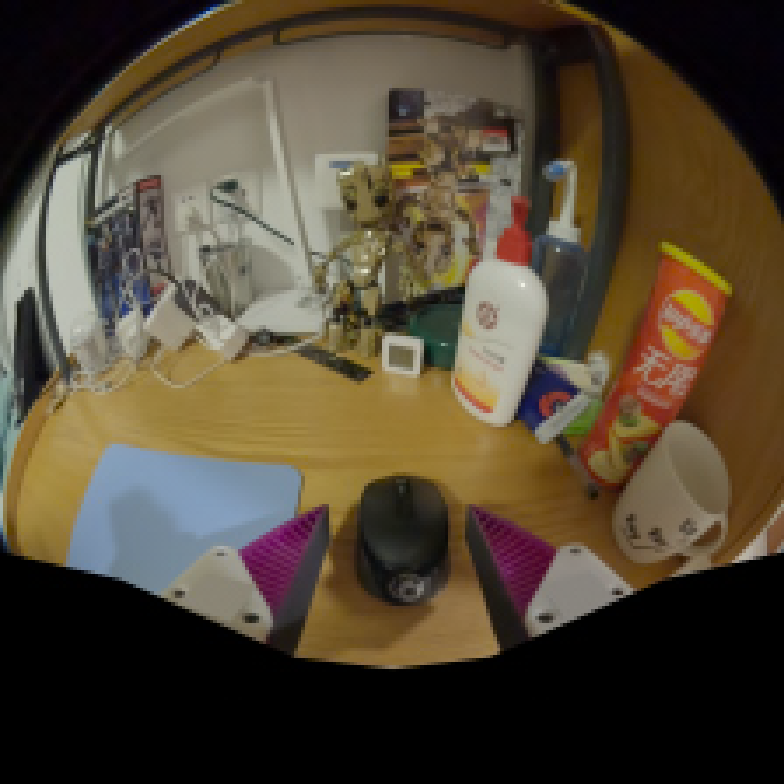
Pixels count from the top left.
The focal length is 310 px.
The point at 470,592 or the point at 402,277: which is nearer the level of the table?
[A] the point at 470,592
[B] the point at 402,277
[A]
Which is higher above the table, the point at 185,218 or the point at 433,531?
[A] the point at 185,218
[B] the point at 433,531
[A]
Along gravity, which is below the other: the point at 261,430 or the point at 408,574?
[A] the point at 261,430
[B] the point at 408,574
[A]
